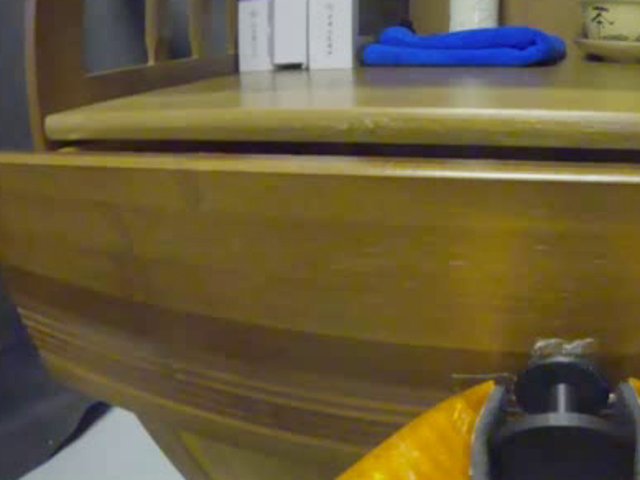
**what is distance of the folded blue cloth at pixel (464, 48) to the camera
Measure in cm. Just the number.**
33.6

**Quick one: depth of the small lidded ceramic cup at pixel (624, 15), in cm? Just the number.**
32.4

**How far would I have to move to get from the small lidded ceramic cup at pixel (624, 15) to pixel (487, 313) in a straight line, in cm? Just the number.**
34.3

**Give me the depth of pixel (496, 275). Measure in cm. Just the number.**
13.0

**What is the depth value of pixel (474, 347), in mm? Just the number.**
142

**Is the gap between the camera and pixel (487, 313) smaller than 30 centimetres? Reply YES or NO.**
YES.

